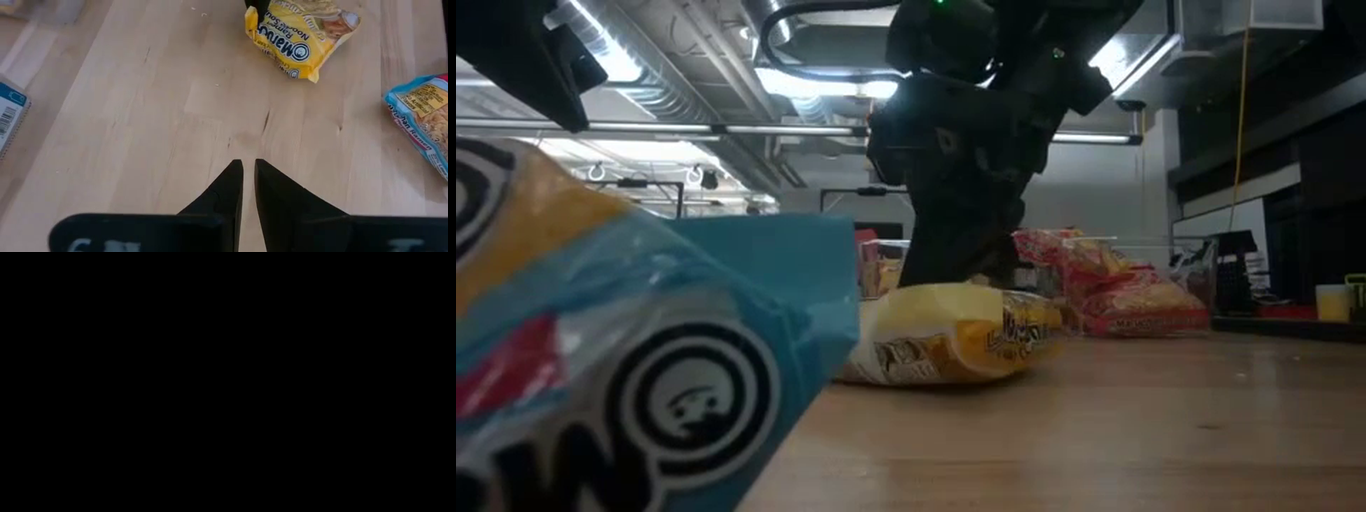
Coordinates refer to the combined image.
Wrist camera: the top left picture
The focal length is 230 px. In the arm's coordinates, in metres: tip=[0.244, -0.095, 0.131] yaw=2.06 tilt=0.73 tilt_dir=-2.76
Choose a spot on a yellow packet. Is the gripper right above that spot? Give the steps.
Yellow packet: pixel (301, 35)
Going straight down, the gripper lands at: (224, 194)
Error right in the image ≈ 0.090 m
Error up in the image ≈ 0.181 m
Image right, in the arm's axes = (cos(yaw), sin(yaw)) = (cos(2.06), sin(2.06)) = (-0.470, 0.883)
Image up, in the arm's axes = (-sin(yaw), cos(yaw)) = (-0.883, -0.470)
Move = error right × image right + error up × image up = 0.090 × (-0.470, 0.883) + 0.181 × (-0.883, -0.470) = (-0.202, -0.006) m
Target = tip + move = (0.244, -0.095) + (-0.202, -0.006) = (0.042, -0.101) m
Distance to move = √((-0.202)² + (-0.006)²) = 0.202 m
Lined up (within 0.02 m)? 0.202 ≥ 0.02, so no
